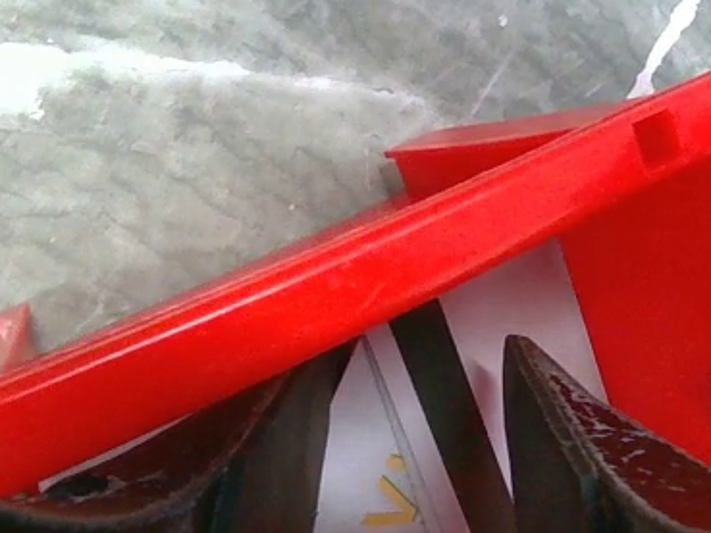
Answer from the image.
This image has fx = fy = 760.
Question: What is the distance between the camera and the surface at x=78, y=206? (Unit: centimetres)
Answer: That's 14.6 centimeters.

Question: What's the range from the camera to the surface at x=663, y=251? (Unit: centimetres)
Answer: The surface at x=663, y=251 sits about 13.9 centimeters away.

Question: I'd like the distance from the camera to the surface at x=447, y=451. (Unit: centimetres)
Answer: Close to 16.5 centimeters.

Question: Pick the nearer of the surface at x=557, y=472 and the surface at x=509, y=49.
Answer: That's the surface at x=557, y=472.

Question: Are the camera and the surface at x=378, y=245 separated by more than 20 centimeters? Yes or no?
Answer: no

